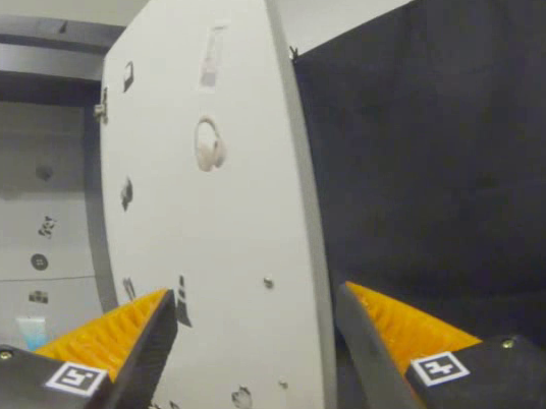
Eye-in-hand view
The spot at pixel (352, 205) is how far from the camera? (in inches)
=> 42.7 in
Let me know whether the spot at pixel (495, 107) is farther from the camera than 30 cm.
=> Yes
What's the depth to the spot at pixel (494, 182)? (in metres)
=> 0.735 m
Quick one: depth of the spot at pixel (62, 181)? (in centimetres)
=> 63.1 cm
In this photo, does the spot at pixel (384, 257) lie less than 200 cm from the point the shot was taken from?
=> Yes
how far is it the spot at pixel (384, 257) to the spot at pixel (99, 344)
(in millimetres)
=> 1005 mm
